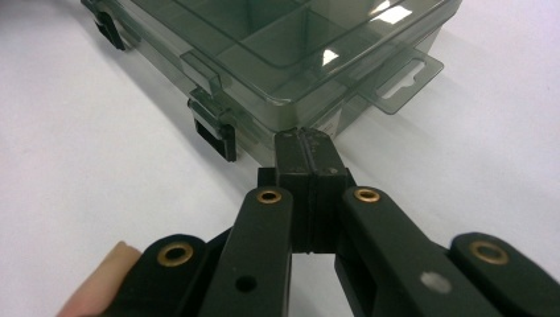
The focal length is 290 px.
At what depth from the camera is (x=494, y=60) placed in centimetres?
17.9

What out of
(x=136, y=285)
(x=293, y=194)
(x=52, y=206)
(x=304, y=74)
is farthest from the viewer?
(x=52, y=206)

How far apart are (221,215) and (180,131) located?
5.5 centimetres

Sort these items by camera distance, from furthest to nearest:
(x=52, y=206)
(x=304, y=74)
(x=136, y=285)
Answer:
(x=52, y=206)
(x=304, y=74)
(x=136, y=285)

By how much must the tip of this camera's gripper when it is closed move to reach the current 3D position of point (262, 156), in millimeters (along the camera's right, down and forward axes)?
(-17, -7, 17)

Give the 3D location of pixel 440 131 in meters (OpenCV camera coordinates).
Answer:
(0.085, -0.014, 0.151)

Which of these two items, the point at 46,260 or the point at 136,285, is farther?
the point at 46,260

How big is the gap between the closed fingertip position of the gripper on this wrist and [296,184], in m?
0.035

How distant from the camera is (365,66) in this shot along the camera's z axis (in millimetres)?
118

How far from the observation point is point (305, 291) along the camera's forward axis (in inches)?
4.41

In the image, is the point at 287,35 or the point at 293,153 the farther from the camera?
the point at 287,35

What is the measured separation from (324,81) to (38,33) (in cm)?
21.7

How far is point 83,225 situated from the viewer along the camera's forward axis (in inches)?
5.04

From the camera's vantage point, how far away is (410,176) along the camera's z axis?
0.138 metres

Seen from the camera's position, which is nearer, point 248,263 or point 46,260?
point 248,263

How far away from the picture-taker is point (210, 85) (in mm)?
104

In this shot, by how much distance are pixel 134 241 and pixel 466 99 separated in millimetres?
188

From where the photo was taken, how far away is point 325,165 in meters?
0.080

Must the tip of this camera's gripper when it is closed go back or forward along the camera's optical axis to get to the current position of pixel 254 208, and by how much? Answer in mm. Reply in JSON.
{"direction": "back", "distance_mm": 44}

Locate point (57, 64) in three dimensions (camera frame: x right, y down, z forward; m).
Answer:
(-0.144, -0.061, 0.185)

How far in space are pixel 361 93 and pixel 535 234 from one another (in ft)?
0.316

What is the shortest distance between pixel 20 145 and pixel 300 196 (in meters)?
0.162

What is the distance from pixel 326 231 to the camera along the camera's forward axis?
0.081 metres

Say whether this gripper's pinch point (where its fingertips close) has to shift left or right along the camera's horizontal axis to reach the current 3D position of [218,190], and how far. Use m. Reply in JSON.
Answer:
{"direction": "left", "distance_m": 0.038}

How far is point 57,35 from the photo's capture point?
20.0cm

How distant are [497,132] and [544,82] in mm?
55

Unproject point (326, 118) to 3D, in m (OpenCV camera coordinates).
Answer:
(0.018, -0.016, 0.112)
